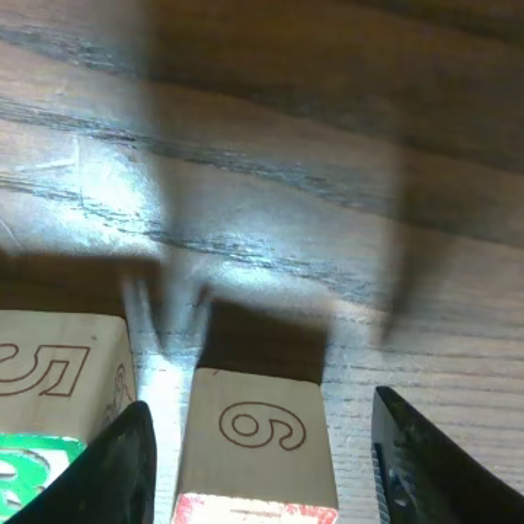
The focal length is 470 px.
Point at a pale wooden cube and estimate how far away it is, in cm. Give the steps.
Pixel: (255, 466)
Endpoints: (184, 446), (328, 446)
Span in the image = 328 − 184 = 144 px
Real span ≈ 2.9 cm
Depth = focal length × real span / span in the image = 470 × 2.9 / 144 = 9.5 cm
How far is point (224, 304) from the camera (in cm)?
9.8
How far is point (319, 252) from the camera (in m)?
0.091
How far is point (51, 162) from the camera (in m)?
0.081
